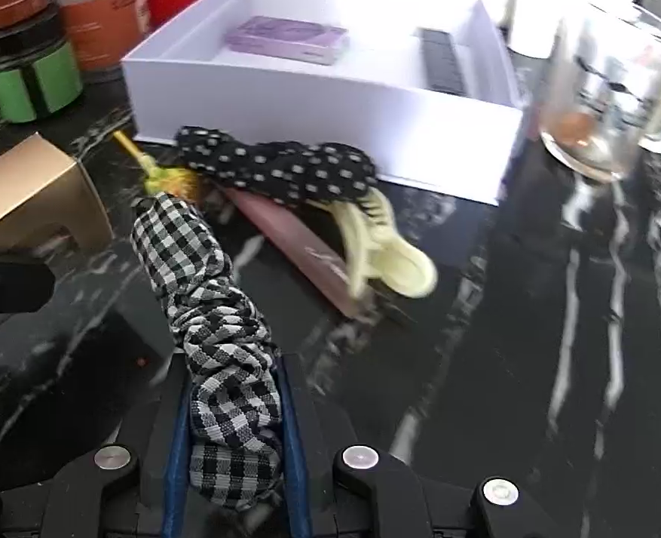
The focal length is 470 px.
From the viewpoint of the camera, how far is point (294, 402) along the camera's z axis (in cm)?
9.4

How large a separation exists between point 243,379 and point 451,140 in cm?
17.7

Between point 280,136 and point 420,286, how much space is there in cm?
12.1

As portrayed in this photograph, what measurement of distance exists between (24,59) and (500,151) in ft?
1.006

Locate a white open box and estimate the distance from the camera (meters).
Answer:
(320, 106), 0.229 meters

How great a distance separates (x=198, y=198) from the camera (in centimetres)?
22.5

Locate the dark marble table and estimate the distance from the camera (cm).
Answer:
[585, 334], 19.5 cm

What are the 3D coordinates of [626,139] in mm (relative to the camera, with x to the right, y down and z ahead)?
(189, -74, 239)

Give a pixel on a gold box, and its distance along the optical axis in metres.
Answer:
[20, 203], 0.117 metres

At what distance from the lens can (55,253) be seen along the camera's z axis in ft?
0.449

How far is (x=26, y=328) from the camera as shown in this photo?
176 millimetres

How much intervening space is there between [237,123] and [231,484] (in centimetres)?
20.3

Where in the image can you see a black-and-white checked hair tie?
(218, 310)

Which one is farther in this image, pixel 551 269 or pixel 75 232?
pixel 551 269

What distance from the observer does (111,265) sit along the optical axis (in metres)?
0.203

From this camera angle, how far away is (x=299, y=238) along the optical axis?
0.673 ft

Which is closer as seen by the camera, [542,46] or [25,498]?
[25,498]

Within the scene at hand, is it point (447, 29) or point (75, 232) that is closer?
point (75, 232)

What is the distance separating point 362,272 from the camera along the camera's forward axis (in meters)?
0.171

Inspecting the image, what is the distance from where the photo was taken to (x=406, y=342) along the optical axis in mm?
189

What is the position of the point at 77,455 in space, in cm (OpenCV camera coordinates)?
(-9.0, 7.1, 14.4)
